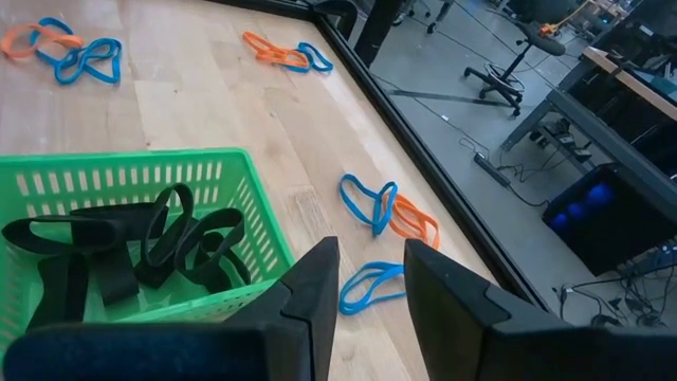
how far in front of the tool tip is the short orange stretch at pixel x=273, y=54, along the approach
0.409 metres.

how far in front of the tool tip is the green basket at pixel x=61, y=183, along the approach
0.098 metres.

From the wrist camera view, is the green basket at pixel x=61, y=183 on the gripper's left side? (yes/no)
Yes.

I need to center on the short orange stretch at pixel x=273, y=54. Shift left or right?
Left.

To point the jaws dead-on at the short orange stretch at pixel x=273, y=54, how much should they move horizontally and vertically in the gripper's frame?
Left by 0.104 metres / up by 0.068 metres.

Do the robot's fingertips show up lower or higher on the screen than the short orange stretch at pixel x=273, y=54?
Lower.

